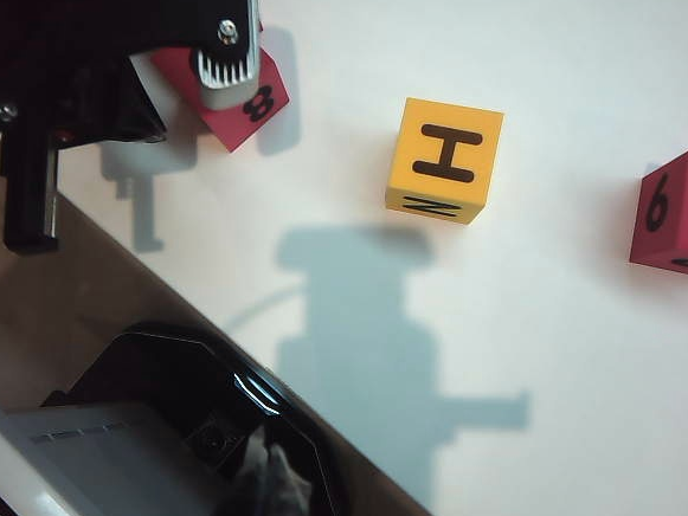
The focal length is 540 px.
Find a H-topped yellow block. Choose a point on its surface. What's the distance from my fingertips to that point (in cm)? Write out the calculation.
Where the fingertips would meet: at (267, 465), depth ~ 9.6 cm
H-topped yellow block: at (442, 169), depth ~ 27.0 cm
Ahead = object depth - fingertip depth = 27.0 - 9.6 = 17.4 cm
Right of the fingertips ~ 7.1 cm
Down from the fingertips ~ -8.1 cm
Total distance = sqrt(ahead**2 + right**2 + down**2) = sqrt(17.4**2 + 7.1**2 + (-8.1)**2) = 20.5 cm
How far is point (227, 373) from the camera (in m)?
0.967
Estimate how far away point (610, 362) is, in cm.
29.9
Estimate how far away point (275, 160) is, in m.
0.328
